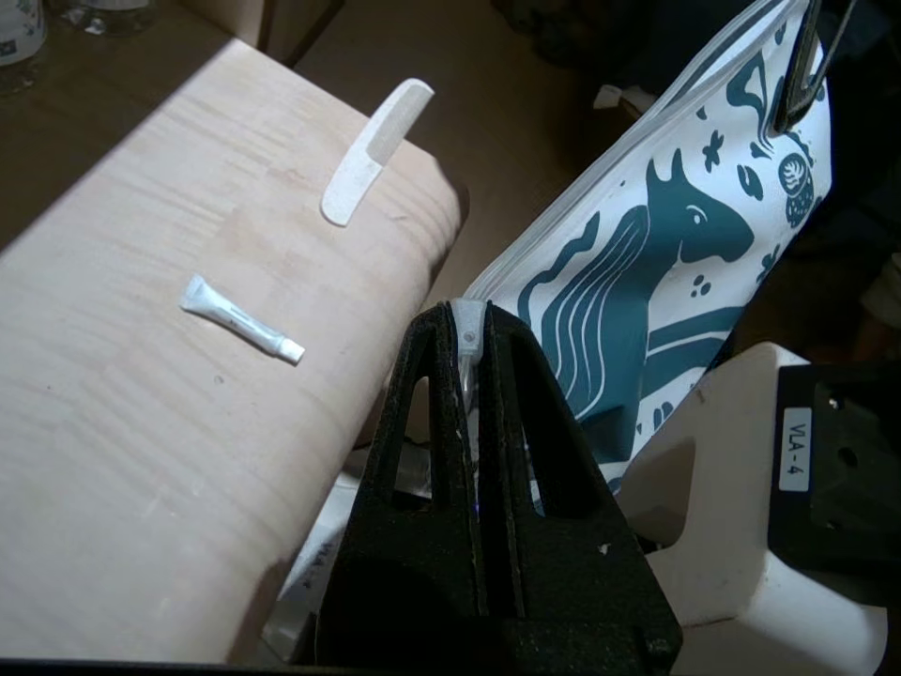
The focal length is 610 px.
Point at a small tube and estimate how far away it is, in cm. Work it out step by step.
Location: (240, 320)
Endpoints: (186, 290), (303, 352)
Apparent span = √((303 - 186)² + (352 - 290)²) = 132 px
Physical span ≈ 7.2 cm
Distance = focal length × physical span / apparent span = 610 × 7.2 / 132 = 33.3 cm
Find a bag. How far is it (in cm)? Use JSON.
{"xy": [654, 253], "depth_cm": 18.0}
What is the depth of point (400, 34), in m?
1.667
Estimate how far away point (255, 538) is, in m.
0.298
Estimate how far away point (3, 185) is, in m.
0.326
